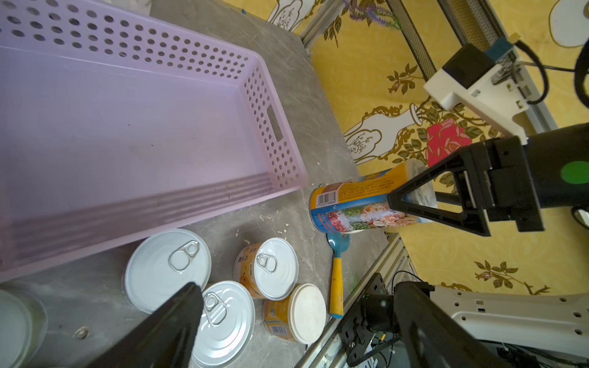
The straight-line distance between the gripper tips and the yellow handle is 34.9 centimeters.
The floral-print can near 348,206 has a depth from the camera of 24.8 centimeters.
I need to move sideways to line up with the floral-print can near 348,206, and the move is 6.4 centimeters to the right.
